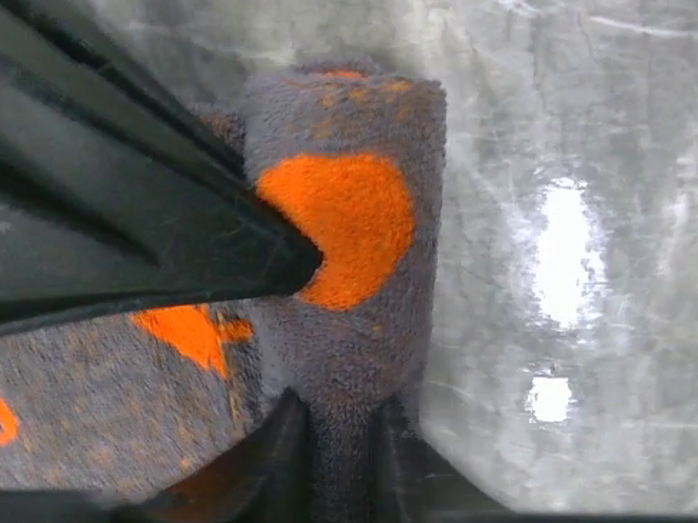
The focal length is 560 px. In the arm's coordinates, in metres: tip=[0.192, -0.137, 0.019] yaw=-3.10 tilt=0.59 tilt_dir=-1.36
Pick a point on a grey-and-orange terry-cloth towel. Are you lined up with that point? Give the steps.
Grey-and-orange terry-cloth towel: pixel (110, 406)
Going straight down, the gripper lands at: (349, 397)
Error right in the image ≈ -0.077 m
Error up in the image ≈ -0.013 m
Image right, in the arm's axes = (cos(yaw), sin(yaw)) = (cos(-3.10), sin(-3.10)) = (-0.999, -0.042)
Image up, in the arm's axes = (-sin(yaw), cos(yaw)) = (0.042, -0.999)
Move = error right × image right + error up × image up = -0.077 × (-0.999, -0.042) + (-0.013) × (0.042, -0.999) = (0.076, 0.016) m
New position = tip + move = (0.192, -0.137) + (0.076, 0.016) = (0.268, -0.121) m
Length of the move = √(0.076² + 0.016²) = 0.078 m
Lined up (within 0.02 m)? 0.078 ≥ 0.02, so no
